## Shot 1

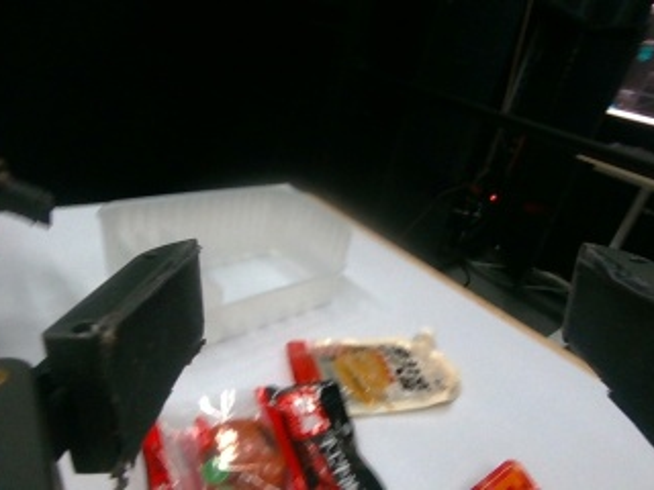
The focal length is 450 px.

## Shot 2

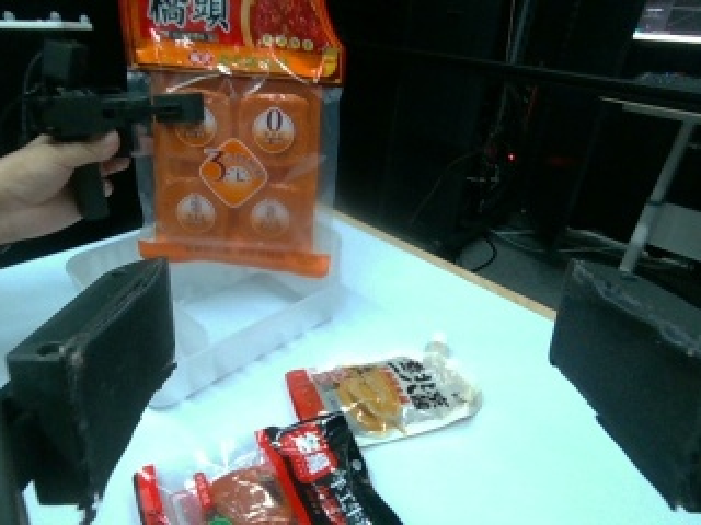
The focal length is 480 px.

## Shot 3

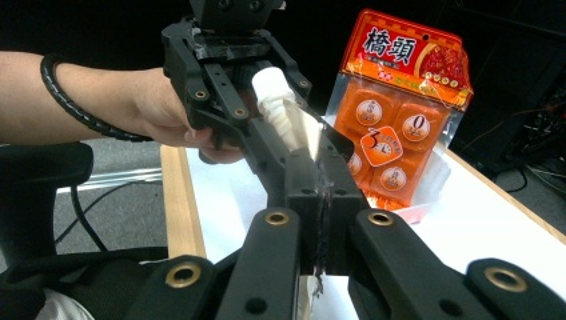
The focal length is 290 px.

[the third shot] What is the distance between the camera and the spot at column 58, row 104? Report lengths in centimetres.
Roughly 29.3 centimetres.
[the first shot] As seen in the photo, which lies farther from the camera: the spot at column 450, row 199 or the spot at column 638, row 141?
The spot at column 450, row 199.
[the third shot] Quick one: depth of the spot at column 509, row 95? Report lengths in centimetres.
Roughly 131.1 centimetres.
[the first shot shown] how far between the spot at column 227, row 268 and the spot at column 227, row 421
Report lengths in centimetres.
Roughly 24.5 centimetres.
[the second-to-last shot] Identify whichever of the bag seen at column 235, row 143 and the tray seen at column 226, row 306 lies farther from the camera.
The tray.
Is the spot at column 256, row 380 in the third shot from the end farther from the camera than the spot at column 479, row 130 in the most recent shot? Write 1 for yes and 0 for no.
0
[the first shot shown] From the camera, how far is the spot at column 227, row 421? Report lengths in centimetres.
Roughly 32.2 centimetres.
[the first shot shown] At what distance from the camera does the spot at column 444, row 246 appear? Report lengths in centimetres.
Roughly 191.8 centimetres.
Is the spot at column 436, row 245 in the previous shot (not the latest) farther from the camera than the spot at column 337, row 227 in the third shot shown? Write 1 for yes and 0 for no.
1
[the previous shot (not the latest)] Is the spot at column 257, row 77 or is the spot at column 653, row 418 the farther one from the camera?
The spot at column 257, row 77.
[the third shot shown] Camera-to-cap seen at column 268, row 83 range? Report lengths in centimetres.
Roughly 16.7 centimetres.
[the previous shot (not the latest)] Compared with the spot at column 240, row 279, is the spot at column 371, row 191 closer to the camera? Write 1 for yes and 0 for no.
0
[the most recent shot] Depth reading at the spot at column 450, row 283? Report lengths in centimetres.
Roughly 5.2 centimetres.
